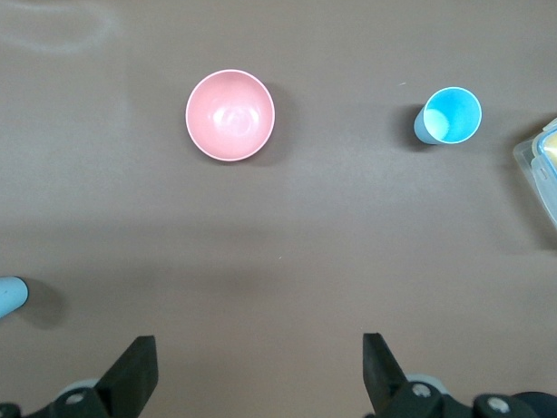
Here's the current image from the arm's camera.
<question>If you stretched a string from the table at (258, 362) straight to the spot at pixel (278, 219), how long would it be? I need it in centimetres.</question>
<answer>24.3</answer>
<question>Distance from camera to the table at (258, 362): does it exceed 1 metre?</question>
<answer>No</answer>
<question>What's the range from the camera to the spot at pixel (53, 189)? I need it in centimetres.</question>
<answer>60.4</answer>
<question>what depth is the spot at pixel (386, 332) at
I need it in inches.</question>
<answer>22.2</answer>
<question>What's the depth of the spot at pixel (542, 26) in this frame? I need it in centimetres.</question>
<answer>51.7</answer>
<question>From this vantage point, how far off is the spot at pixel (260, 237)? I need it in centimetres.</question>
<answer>57.5</answer>
